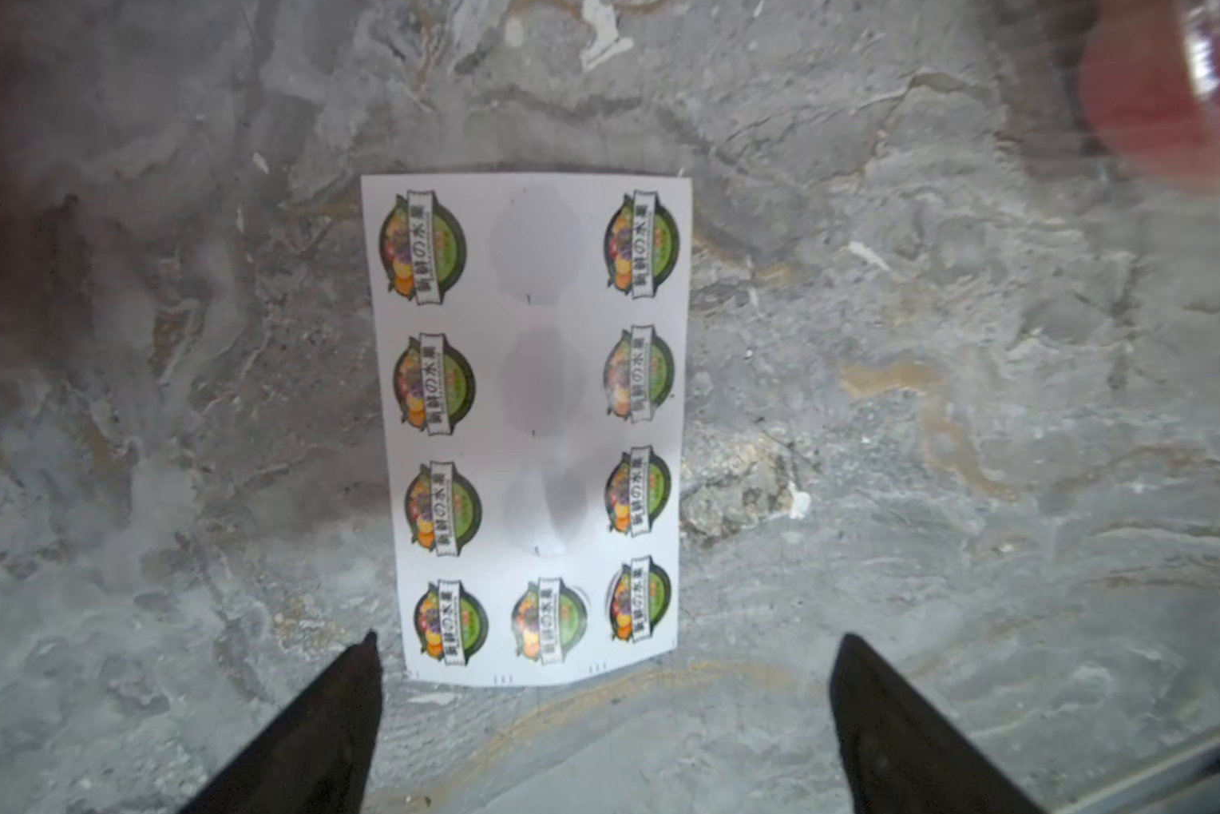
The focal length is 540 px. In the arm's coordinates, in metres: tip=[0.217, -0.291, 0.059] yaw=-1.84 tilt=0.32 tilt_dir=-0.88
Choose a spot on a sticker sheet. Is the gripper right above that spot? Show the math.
Sticker sheet: at (524, 271)
Where the gripper would land: (571, 529)
Error right in the picture ≈ -0.010 m
Error up in the picture ≈ 0.062 m
Picture right, in the arm's axes = (cos(yaw), sin(yaw)) = (cos(-1.84), sin(-1.84)) = (-0.266, -0.964)
Picture up, in the arm's axes = (-sin(yaw), cos(yaw)) = (0.964, -0.266)
Move = error right × picture right + error up × picture up = -0.010 × (-0.266, -0.964) + 0.062 × (0.964, -0.266) = (0.062, -0.007) m
Target = tip + move = (0.217, -0.291) + (0.062, -0.007) = (0.279, -0.298) m
Length of the move = √(0.062² + (-0.007)²) = 0.062 m
Lined up (within 0.02 m)? 0.062 ≥ 0.02, so no
